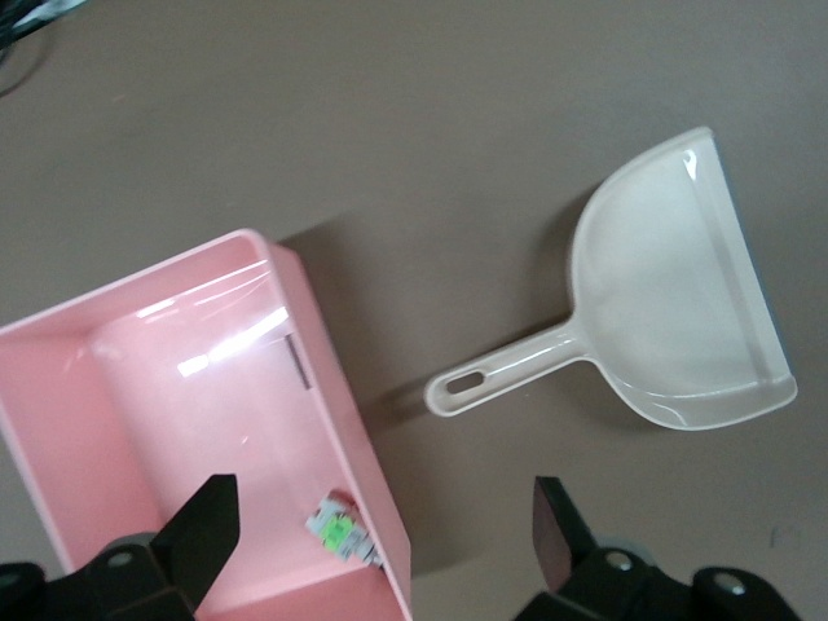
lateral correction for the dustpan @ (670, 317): right
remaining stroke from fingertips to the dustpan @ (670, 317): 0.26 metres
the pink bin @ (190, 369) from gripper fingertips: 0.36 metres
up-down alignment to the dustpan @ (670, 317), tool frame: 0.04 metres up
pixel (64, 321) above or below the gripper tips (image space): above
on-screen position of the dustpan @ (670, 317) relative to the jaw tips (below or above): above
